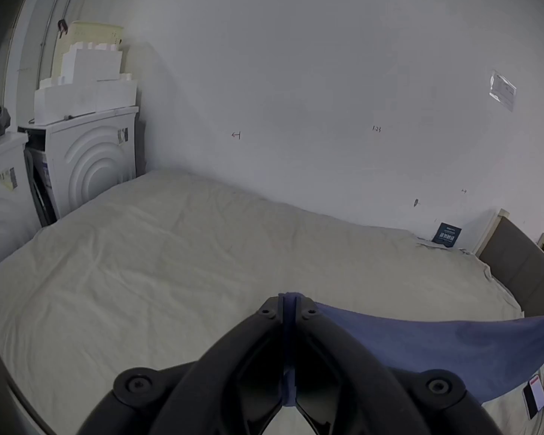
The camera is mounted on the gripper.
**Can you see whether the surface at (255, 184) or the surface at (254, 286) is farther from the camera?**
the surface at (255, 184)

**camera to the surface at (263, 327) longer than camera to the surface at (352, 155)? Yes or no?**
no

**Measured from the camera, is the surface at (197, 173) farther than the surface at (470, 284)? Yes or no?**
yes

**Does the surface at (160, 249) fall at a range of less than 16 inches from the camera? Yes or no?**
no

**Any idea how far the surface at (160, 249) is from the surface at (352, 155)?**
33.6 inches

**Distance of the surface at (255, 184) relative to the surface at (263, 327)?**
40.0 inches

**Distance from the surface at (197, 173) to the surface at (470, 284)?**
60.2 inches

